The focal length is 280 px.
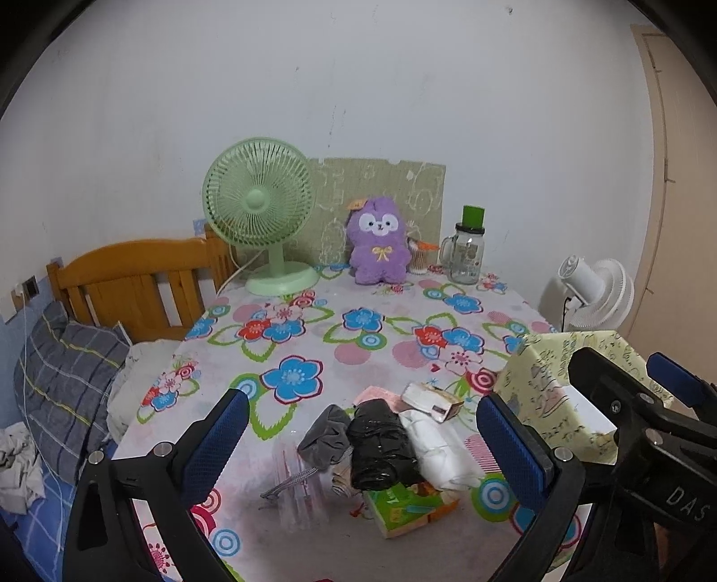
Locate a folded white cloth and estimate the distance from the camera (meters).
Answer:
(437, 448), 0.200 meters

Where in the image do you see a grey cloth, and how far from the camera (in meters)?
(325,437), 0.212 meters

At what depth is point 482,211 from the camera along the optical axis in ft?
1.82

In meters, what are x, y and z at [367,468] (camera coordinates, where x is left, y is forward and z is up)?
(-0.004, 0.191, -0.122)

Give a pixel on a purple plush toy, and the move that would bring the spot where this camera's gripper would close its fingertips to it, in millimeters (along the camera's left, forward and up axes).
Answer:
[380, 242], offset (-41, 460, 190)

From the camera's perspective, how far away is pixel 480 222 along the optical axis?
56.5cm

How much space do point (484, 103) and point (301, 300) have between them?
2.314ft

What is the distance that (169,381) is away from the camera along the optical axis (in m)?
0.32

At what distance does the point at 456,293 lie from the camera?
22.87 inches

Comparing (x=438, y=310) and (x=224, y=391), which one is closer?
(x=224, y=391)

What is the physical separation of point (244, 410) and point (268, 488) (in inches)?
6.63

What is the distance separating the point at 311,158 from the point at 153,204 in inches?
18.88

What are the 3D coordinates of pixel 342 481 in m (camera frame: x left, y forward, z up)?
(0.016, 0.208, -0.147)

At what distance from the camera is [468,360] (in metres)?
0.38

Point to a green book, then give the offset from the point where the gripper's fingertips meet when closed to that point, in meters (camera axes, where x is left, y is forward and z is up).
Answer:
(403,508), offset (-0.034, 0.046, -0.120)

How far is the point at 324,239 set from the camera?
27.48 inches

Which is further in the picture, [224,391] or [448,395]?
[224,391]

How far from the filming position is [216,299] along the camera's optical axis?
1.783 feet

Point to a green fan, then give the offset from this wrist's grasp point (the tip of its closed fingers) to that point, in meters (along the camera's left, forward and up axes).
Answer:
(260, 211), offset (0.175, 0.303, 0.212)

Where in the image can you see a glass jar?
(468, 253)

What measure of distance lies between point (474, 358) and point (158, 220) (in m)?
0.85

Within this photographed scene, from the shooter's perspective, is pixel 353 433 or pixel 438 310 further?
pixel 438 310

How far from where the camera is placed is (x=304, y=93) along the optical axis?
50.2 centimetres
